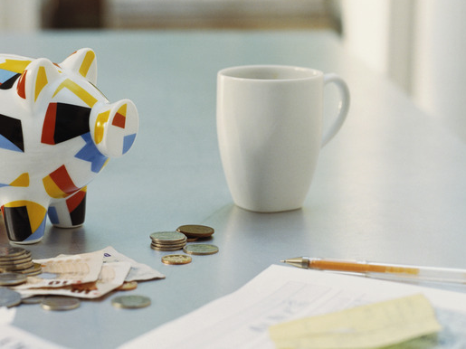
Input: Estimate how far from the lens point (36, 120) is.
Output: Around 0.702 m
Input: Guess how far the pile of coin at (13, 261) is from the lens.
Output: Around 0.681 m
Input: Which of the ballpoint pen at (421, 273) or point (378, 219) is the shorter distance from the camera?
Output: The ballpoint pen at (421, 273)
Input: farther from camera: the white ceramic mug at (272, 132) or point (355, 285)?
Output: The white ceramic mug at (272, 132)
Input: Range to the piggy bank at (15, 141)?
Output: Around 0.701 m
Input: how far between the white ceramic mug at (272, 132) and the piggy bank at (15, 141)
Output: Around 0.180 m
Input: distance from camera to point (284, 136)?
Output: Around 0.784 m
